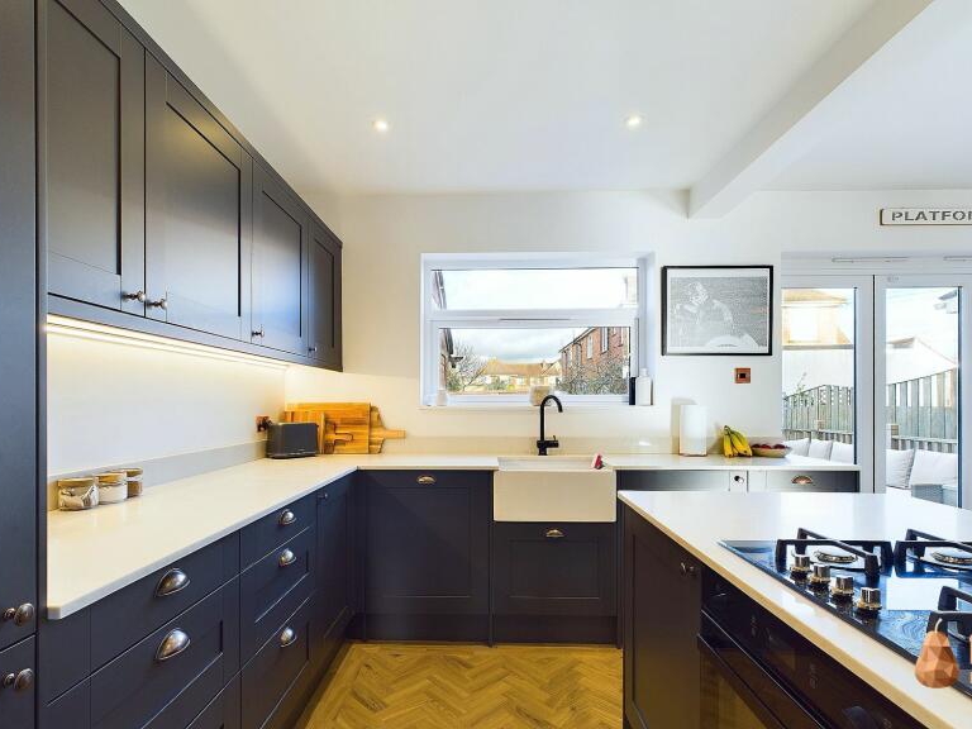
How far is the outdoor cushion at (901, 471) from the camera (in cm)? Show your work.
Edge pixels: (899, 449), (899, 488)
Physical size ≈ 25.9 cm
Size in the image = 488 - 449 = 39 px
Focal length ≈ 510 px
Distance from the camera = focal length × physical size / size in the image = 510 × 25.9 / 39 = 338.7 cm
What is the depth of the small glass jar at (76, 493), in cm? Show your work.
Edge pixels: (55, 493), (98, 493)
Physical size ≈ 12.5 cm
Size in the image = 98 - 55 = 43 px
Distance from the camera = focal length × physical size / size in the image = 510 × 12.5 / 43 = 148.3 cm
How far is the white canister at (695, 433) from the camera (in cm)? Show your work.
Edge pixels: (693, 403), (693, 456)
Physical size ≈ 32.0 cm
Size in the image = 456 - 403 = 53 px
Distance from the camera = focal length × physical size / size in the image = 510 × 32.0 / 53 = 307.9 cm
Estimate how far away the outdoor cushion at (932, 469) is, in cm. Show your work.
Edge pixels: (910, 468), (957, 468)
Physical size ≈ 30.9 cm
Size in the image = 957 - 910 = 47 px
Distance from the camera = focal length × physical size / size in the image = 510 × 30.9 / 47 = 335.3 cm
